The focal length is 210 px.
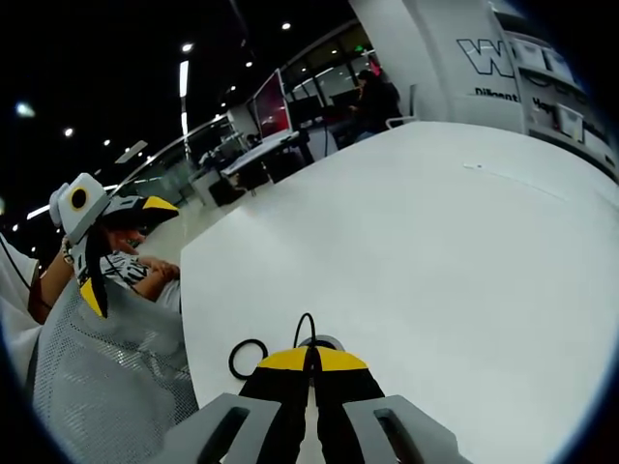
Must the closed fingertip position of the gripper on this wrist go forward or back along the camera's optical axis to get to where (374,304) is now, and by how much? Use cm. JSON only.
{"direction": "forward", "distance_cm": 5.0}

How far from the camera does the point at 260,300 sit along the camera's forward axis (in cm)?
23.1

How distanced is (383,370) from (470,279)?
117 millimetres

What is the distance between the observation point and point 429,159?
38.8cm

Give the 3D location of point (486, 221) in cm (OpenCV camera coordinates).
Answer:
(22.3, -3.1, 19.0)

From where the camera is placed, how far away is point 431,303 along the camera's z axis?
15.3 centimetres

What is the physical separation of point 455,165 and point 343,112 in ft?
6.07

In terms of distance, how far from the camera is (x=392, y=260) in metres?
0.21

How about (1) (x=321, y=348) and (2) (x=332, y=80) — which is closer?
(1) (x=321, y=348)

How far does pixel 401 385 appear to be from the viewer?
0.11 meters

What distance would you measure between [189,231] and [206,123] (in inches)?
111.96

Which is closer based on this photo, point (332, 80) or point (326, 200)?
point (326, 200)

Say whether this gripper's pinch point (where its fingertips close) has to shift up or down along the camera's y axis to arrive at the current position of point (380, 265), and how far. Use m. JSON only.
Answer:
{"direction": "up", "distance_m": 0.041}

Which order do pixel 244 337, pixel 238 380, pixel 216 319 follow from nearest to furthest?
pixel 238 380 < pixel 244 337 < pixel 216 319

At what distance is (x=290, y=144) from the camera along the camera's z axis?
633 millimetres

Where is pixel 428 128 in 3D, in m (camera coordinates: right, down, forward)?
(0.486, -0.493, 0.647)

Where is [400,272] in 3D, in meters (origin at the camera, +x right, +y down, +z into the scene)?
(0.089, 0.026, 0.192)

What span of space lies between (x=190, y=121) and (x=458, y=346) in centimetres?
528.0

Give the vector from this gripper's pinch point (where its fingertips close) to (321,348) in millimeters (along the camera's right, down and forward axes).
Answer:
(1, -6, -24)

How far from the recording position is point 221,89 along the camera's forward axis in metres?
2.96

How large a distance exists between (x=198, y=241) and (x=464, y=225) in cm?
55.4

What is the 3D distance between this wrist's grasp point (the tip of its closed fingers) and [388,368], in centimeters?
6.1

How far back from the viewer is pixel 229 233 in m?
0.43

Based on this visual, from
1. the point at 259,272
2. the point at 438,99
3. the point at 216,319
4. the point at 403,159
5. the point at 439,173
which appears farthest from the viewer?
the point at 438,99

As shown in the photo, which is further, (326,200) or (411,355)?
(326,200)

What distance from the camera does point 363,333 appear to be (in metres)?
0.16

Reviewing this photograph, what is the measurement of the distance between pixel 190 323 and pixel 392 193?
373 mm
